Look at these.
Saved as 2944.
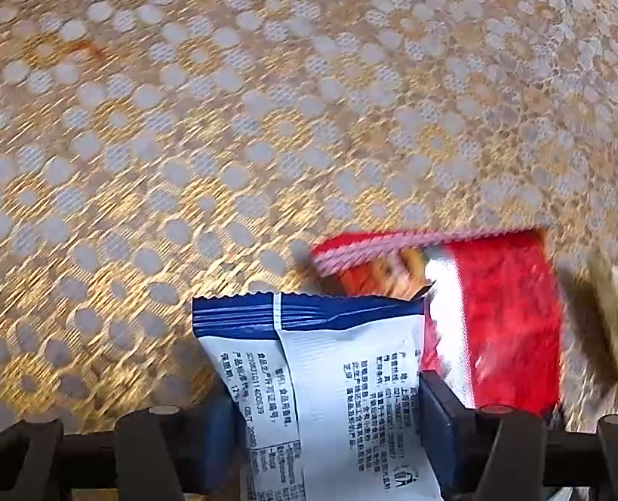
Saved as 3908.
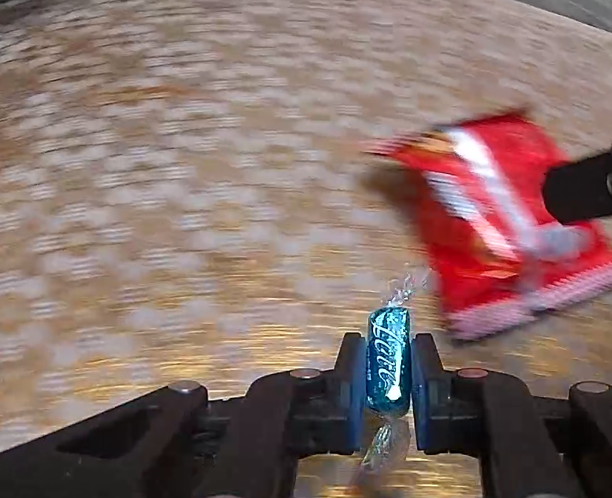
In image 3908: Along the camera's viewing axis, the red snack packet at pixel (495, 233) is 8.2 inches out.
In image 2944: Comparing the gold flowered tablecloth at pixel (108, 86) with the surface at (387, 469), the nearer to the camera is the surface at (387, 469).
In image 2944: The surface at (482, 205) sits 9.1 inches from the camera.
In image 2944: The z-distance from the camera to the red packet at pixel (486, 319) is 7.1 inches.
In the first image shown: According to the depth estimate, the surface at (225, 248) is 7.8 inches from the camera.
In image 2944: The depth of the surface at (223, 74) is 8.6 inches.
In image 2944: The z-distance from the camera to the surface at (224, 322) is 5.3 inches.
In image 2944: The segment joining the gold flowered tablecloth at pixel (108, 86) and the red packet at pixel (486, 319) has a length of 6.5 inches.
